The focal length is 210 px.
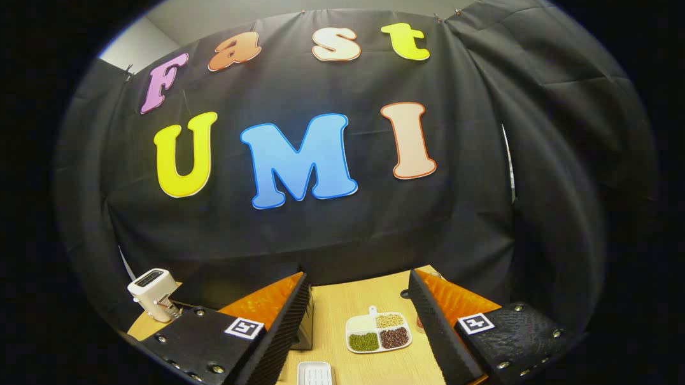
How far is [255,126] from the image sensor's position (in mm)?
559

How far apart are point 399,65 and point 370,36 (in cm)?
20.3

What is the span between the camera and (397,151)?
0.62 meters

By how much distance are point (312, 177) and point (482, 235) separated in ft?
2.18

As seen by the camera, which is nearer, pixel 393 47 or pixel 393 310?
pixel 393 310

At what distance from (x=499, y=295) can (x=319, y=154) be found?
0.99 meters

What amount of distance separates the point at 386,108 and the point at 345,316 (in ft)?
2.39

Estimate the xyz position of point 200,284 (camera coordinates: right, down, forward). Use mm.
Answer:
(-551, 398, 560)

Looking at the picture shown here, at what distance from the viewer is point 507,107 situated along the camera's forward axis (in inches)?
19.31

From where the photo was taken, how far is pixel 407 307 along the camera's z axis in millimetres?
455

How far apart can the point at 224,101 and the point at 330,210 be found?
0.55m

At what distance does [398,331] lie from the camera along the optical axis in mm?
358

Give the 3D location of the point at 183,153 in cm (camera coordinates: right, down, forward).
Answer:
(-55.0, -14.9, 52.3)

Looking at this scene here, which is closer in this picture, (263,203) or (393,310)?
(393,310)

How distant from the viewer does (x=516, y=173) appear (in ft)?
1.74

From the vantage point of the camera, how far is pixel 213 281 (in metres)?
0.58

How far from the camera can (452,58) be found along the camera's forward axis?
580 mm

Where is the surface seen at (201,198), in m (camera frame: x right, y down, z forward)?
(-0.470, 0.025, 0.556)

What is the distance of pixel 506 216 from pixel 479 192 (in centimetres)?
17.3

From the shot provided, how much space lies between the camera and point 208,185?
555 millimetres
